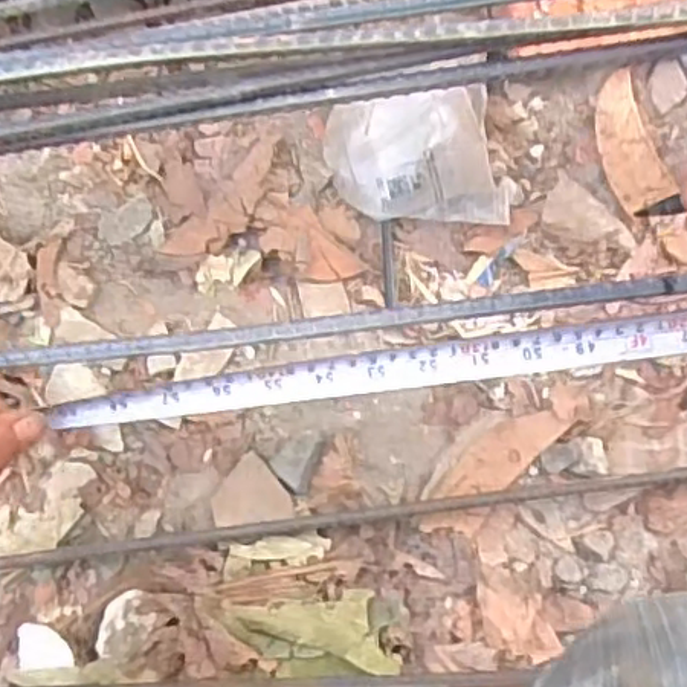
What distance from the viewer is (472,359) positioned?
0.419 m

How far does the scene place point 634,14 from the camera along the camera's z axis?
1.324 feet

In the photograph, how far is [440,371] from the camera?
0.421 metres

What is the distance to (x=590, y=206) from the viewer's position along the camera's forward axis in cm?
57.5

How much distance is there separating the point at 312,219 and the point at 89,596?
27.9cm

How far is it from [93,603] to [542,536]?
0.289 metres

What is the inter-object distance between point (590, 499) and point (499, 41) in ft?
1.006

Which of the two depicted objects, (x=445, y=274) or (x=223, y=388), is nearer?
(x=223, y=388)

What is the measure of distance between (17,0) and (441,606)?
1.542ft

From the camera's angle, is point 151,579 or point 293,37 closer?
point 293,37

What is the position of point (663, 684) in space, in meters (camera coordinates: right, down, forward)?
(0.060, 0.064, 0.171)

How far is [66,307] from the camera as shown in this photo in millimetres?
547

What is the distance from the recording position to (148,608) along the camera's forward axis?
53.0cm

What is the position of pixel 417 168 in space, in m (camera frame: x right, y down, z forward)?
(0.048, -0.114, 0.551)

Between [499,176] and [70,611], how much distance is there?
15.61 inches

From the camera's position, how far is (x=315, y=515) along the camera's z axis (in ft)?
1.791

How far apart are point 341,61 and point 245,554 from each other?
307 millimetres

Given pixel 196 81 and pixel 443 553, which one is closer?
pixel 196 81

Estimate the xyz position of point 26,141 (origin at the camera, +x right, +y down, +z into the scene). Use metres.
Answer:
(-0.158, -0.101, 0.407)

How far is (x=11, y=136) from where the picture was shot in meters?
0.404

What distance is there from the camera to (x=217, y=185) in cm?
55.1
